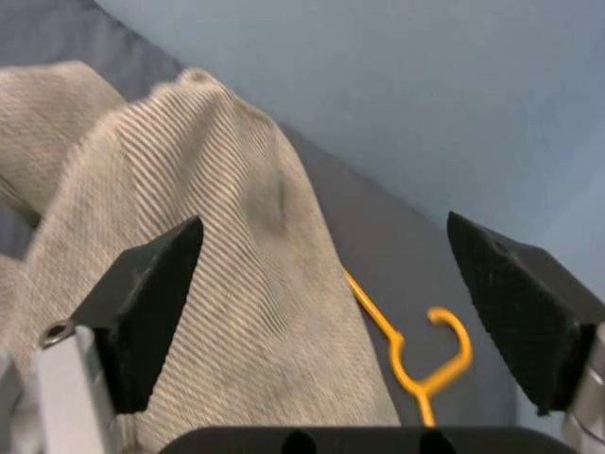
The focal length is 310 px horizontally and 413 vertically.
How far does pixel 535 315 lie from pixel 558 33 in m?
0.43

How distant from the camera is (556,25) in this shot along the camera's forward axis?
36.2 centimetres

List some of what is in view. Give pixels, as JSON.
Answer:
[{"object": "orange hanger", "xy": [373, 312]}]

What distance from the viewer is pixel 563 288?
75 millimetres

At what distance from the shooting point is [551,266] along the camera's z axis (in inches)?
3.27

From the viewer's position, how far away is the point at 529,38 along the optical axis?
378 mm

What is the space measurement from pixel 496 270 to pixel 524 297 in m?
0.01

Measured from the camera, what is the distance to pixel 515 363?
0.276 ft

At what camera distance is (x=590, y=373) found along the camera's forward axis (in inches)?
2.58

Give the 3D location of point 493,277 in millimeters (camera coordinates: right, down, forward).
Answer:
(59, 11, 92)

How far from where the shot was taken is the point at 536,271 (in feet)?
0.26

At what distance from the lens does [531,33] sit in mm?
375

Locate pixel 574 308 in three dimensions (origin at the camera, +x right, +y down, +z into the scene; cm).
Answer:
(6.2, 1.4, 6.9)

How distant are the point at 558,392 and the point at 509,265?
26 millimetres
